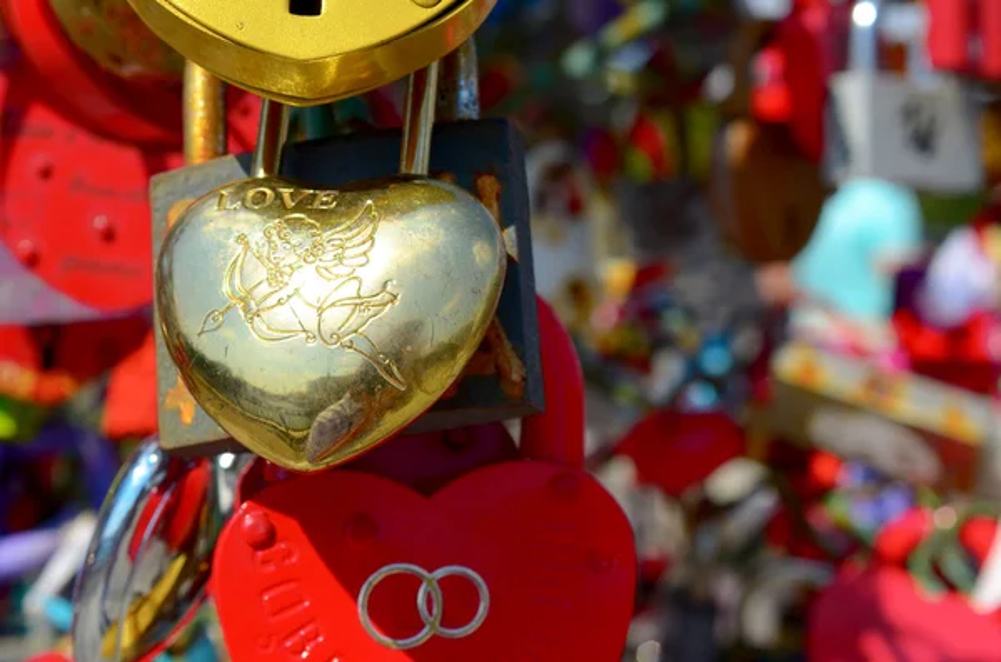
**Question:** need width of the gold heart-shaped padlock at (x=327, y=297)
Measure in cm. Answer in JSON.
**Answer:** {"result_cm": 4.7}

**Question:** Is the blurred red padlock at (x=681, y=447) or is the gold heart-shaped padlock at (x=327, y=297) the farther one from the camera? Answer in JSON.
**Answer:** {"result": "blurred red padlock"}

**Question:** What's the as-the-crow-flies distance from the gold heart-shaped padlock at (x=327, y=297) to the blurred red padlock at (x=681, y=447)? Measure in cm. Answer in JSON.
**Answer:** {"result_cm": 38.3}

